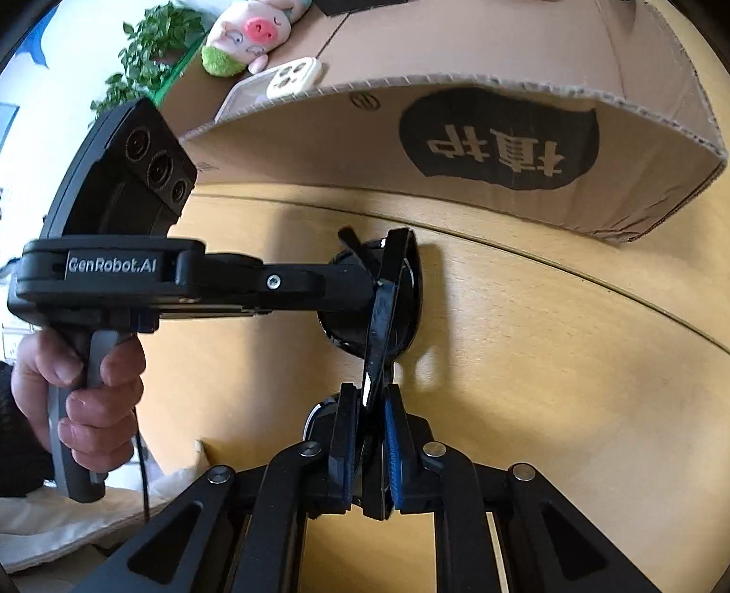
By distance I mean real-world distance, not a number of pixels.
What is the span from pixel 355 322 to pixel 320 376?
2.45 inches

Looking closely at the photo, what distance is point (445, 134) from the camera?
0.270ft

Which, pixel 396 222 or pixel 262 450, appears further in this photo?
pixel 262 450

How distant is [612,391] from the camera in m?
0.092

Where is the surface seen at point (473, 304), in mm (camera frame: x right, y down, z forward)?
(51, 3, 132)

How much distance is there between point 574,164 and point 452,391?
0.111m

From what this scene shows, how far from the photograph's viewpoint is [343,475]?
6.4 cm

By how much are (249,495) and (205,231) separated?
25.9cm

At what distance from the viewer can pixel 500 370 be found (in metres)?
0.122

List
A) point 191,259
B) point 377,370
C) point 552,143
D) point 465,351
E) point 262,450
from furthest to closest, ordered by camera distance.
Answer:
point 262,450 → point 465,351 → point 377,370 → point 191,259 → point 552,143

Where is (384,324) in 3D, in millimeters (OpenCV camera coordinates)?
(8, 11, 115)

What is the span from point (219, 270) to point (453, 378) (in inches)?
4.41

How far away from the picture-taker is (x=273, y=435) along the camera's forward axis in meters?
0.184

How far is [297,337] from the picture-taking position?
0.183m

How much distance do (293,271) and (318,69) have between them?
20.3 cm

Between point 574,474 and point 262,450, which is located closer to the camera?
point 574,474

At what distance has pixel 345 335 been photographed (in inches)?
5.02

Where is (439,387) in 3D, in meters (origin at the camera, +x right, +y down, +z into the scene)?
(0.036, 0.044, 0.136)

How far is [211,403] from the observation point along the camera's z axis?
0.218 meters

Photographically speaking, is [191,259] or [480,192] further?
[480,192]

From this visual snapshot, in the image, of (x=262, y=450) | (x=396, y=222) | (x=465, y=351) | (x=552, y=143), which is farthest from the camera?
(x=262, y=450)

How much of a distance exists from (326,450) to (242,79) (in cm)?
40.3

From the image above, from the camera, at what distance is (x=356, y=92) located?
0.236ft
